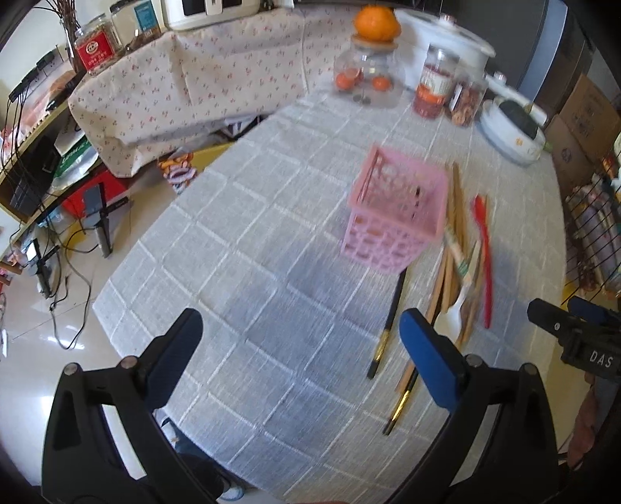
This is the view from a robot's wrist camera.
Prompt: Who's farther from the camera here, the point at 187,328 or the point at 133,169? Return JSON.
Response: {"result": "point at 133,169"}

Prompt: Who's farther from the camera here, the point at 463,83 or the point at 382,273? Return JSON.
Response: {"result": "point at 463,83"}

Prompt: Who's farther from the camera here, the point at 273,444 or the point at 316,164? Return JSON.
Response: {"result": "point at 316,164"}

